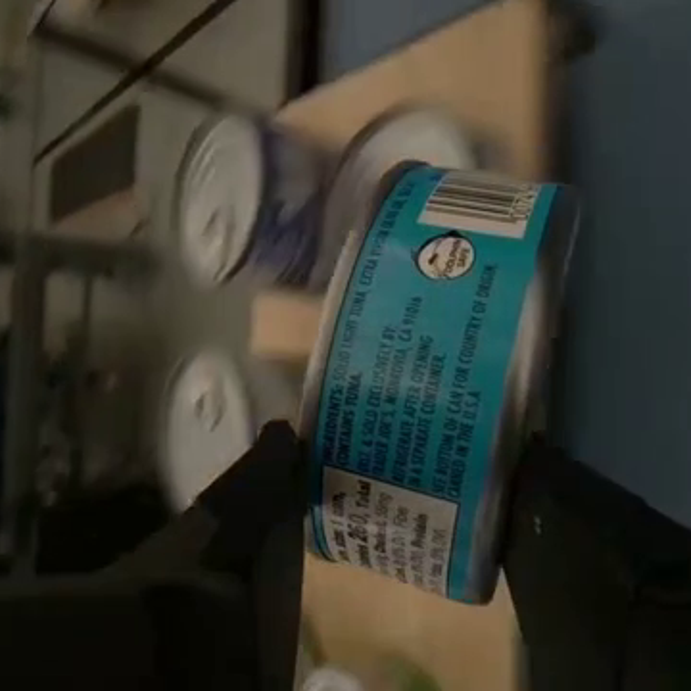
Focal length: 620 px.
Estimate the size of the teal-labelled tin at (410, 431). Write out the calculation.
Actual size ≈ 6.7 cm
Edges: (386, 573), (456, 171)
Apparent size = √((456 − 386)² + (573 − 171)²) = 408 px
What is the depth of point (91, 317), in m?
2.990
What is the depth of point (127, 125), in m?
2.798
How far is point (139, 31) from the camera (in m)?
2.726
